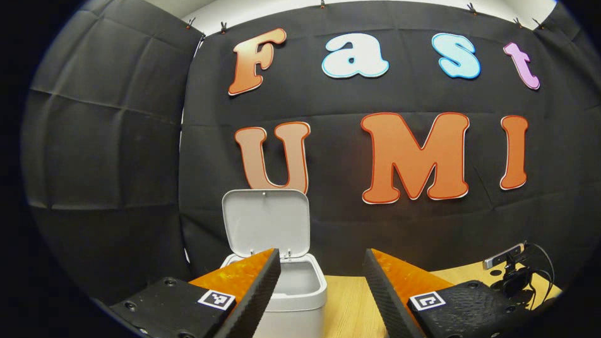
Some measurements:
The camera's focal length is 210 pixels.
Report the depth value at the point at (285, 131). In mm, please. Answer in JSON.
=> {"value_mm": 678}
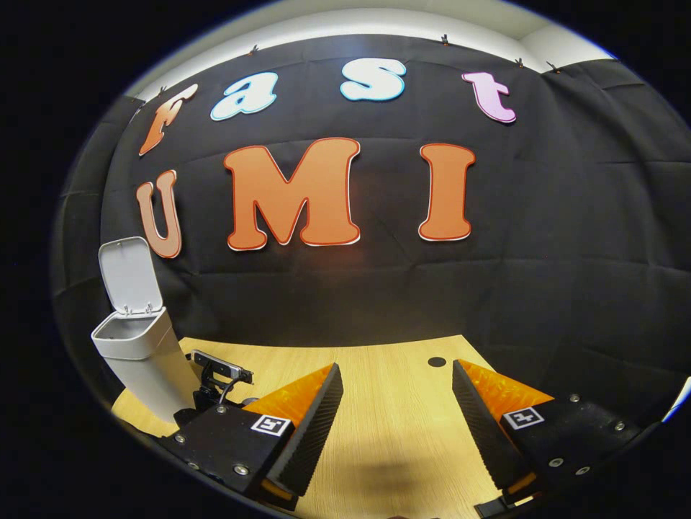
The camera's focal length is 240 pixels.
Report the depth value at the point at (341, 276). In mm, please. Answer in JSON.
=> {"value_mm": 623}
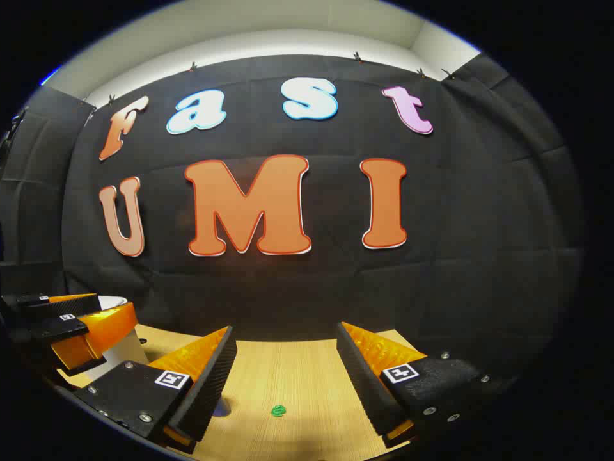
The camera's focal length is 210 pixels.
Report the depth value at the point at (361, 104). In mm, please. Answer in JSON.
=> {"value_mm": 605}
